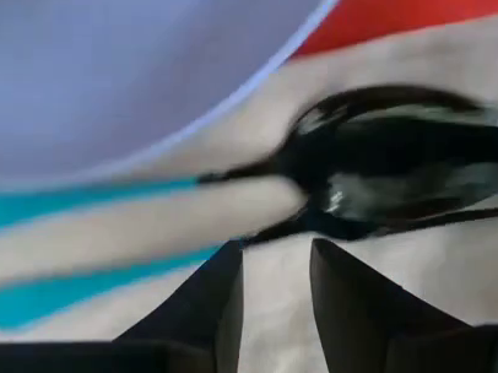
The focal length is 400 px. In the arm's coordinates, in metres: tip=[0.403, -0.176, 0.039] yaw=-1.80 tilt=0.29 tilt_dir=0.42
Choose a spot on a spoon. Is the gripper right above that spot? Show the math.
Spoon: pixel (396, 153)
Spot straight below the gripper: (282, 228)
Gap right in the image ≈ 0.037 m
Gap up in the image ≈ 0.026 m
Image right, in the arm's axes = (cos(yaw), sin(yaw)) = (cos(-1.80), sin(-1.80)) = (-0.227, -0.974)
Image up, in the arm's axes = (-sin(yaw), cos(yaw)) = (0.974, -0.227)
Move = gap right × image right + gap up × image up = 0.037 × (-0.227, -0.974) + 0.026 × (0.974, -0.227) = (0.017, -0.042) m
New position = tip + move = (0.403, -0.176) + (0.017, -0.042) = (0.420, -0.218) m
Distance to move = √(0.017² + (-0.042)²) = 0.045 m
Lined up (within 0.02 m)? 0.045 ≥ 0.02, so no
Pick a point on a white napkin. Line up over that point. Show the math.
White napkin: pixel (459, 264)
Spot straight below the gripper: (282, 228)
Gap right in the image ≈ 0.059 m
Gap up in the image ≈ -0.010 m
Image right, in the arm's axes = (cos(yaw), sin(yaw)) = (cos(-1.80), sin(-1.80)) = (-0.227, -0.974)
Image up, in the arm's axes = (-sin(yaw), cos(yaw)) = (0.974, -0.227)
Move = gap right × image right + gap up × image up = 0.059 × (-0.227, -0.974) + (-0.010) × (0.974, -0.227) = (-0.023, -0.055) m
New position = tip + move = (0.403, -0.176) + (-0.023, -0.055) = (0.380, -0.231) m
Distance to move = √((-0.023)² + (-0.055)²) = 0.060 m
Lined up before moving (within 0.02 m)? 0.060 ≥ 0.02, so no
